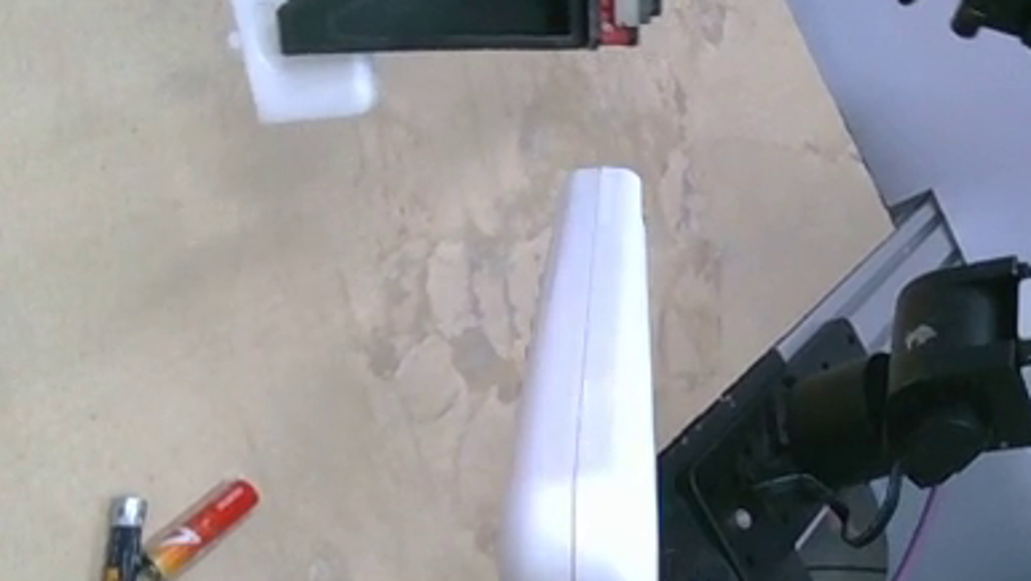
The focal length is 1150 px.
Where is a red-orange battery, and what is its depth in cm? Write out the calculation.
Location: (223, 507)
Opposite edges: (148, 570), (248, 485)
Size in the image = sqrt((248 - 148)**2 + (570 - 485)**2) = 131 px
Real size ~ 4.1 cm
Distance from the camera = focal length * real size / size in the image = 1150 * 4.1 / 131 = 36.0 cm
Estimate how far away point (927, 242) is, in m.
0.818
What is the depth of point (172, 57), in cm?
40.4
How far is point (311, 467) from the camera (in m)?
0.404
